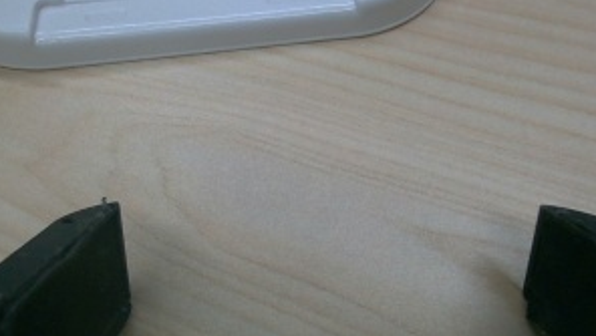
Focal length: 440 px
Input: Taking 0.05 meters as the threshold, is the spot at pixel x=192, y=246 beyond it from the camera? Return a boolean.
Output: True
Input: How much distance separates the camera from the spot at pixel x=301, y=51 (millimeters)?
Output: 135 millimeters.
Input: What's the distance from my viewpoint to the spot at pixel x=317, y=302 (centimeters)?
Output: 10 centimeters.
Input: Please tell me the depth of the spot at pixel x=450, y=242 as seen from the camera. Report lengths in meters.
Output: 0.10 meters.
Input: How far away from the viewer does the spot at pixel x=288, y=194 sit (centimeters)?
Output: 11 centimeters.
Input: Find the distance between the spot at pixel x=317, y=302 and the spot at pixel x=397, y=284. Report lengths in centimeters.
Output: 2 centimeters.
